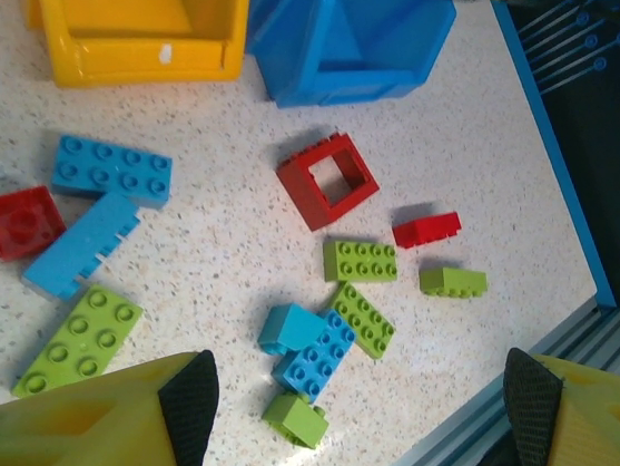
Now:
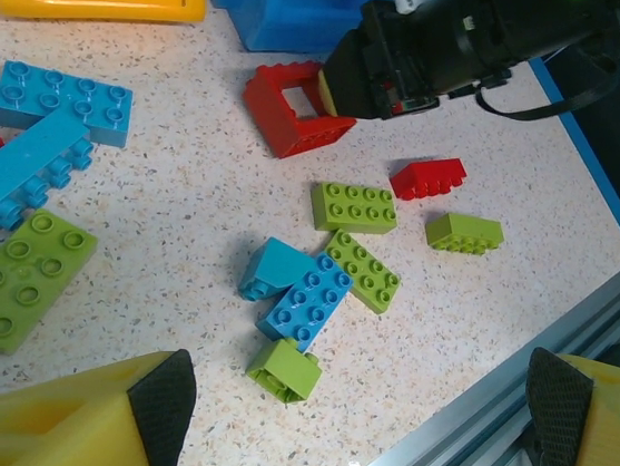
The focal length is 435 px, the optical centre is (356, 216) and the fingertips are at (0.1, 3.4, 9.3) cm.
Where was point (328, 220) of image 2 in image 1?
[339, 277]
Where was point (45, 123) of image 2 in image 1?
[101, 206]
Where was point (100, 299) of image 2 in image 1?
[141, 358]
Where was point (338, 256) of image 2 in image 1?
[345, 311]
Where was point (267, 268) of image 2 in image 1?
[288, 334]
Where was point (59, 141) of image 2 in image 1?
[114, 222]
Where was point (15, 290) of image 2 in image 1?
[76, 362]
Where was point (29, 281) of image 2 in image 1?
[88, 353]
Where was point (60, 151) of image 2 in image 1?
[115, 231]
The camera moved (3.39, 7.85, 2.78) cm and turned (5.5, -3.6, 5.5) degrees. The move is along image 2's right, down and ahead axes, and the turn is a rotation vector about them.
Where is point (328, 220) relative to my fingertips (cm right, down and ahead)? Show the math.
Match in image 1: (339, 277)
Lens distortion: small
Without the rotation = (339, 277) rotated by (-5.5, 3.6, -5.5) degrees = (374, 320)
Shift in y = 320 - 220 = 100 px
Pixels from centre = 320 - 216 = 104 px
Depth = (focal length * move down - pixels from centre * move ahead) / shift = (435 * 7.85 - 104 * 2.78) / 100 = (3414.75 - 289.12) / 100 = 3125.63 / 100 = 31.3 cm
Right of the camera = (x - centre x) * depth / focal length = (328 - 356) * 31.3 / 435 = -2.0 cm
Down from the camera = (y - centre y) * depth / focal length = (220 - 216) * 31.3 / 435 = 0.3 cm
Offset = (right, down, depth) - fingertips = (-2.0, 0.3, 31.3) - (0.1, 3.4, 9.3) = (-2.1, -3.1, 22.0) cm
If I closed now, would that point be between the fingertips? no
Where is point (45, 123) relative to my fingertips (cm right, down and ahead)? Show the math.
Match in image 1: (101, 206)
Lens distortion: small
Without the rotation = (101, 206) rotated by (-5.5, 3.6, -5.5) degrees = (137, 270)
Shift in y = 270 - 123 = 147 px
Pixels from centre = 270 - 216 = 54 px
Depth = (focal length * move down - pixels from centre * move ahead) / shift = (435 * 7.85 - 54 * 2.78) / 147 = (3414.75 - 150.12) / 147 = 3264.63 / 147 = 22.2 cm
Right of the camera ≈ -16.1 cm
Down from the camera ≈ -4.8 cm
Offset = (right, down, depth) - fingertips = (-16.1, -4.8, 22.2) - (0.1, 3.4, 9.3) = (-16.2, -8.2, 12.9) cm
If I closed now, would that point be between the fingertips? no
